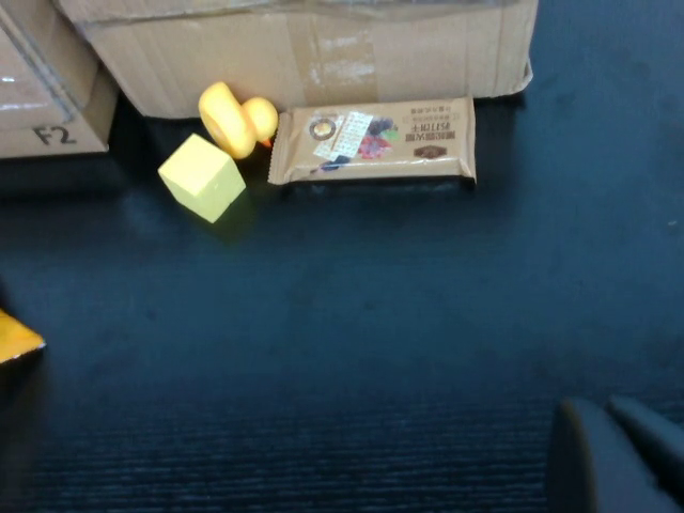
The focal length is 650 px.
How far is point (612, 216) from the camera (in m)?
0.402
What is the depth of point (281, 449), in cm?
35.9
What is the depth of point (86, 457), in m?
0.374
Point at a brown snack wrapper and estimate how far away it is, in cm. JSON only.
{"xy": [402, 139], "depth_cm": 42.7}
